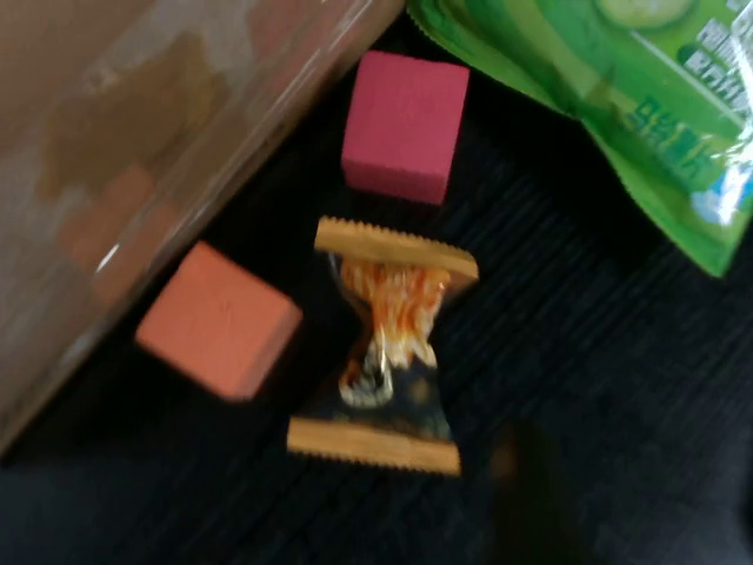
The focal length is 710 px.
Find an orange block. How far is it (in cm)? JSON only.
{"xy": [218, 319], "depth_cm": 22.0}
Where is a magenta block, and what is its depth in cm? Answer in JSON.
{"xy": [406, 125], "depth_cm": 23.3}
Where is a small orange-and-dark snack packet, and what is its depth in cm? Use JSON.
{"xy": [385, 346], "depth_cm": 21.7}
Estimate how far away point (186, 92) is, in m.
0.18
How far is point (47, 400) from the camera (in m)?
0.26
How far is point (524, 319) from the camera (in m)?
0.26
